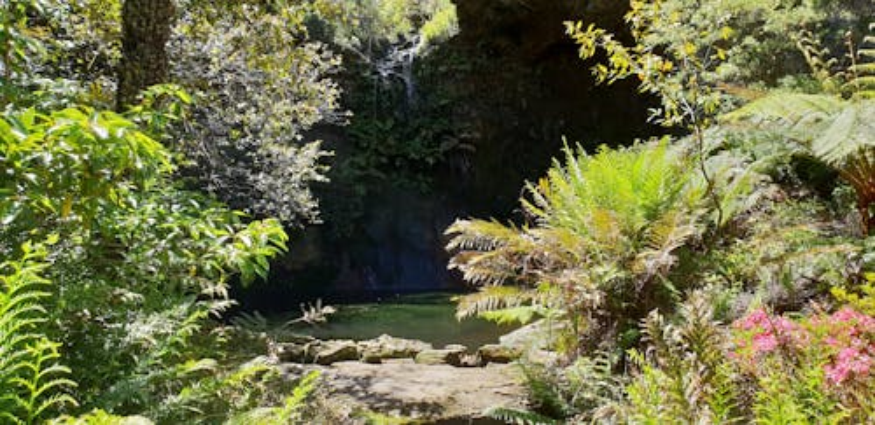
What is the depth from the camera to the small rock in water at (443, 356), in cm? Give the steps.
Opposite edges: (416, 354), (463, 355)
Physical size parallel to the image plane: about 35.9 cm
Size in pixels = sqrt((463 - 416)^2 + (355 - 354)^2) = 47 px
Focal length: about 690 px
Depth = focal length * physical size / size in pixels = 690 * 35.9 / 47 = 527.0 cm
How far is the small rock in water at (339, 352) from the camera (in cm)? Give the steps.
Opposite edges: (314, 356), (358, 348)
Physical size parallel to the image plane: about 34.8 cm
Size in pixels = sqrt((358 - 314)^2 + (356 - 348)^2) = 45 px
Depth = focal length * physical size / size in pixels = 690 * 34.8 / 45 = 533.6 cm
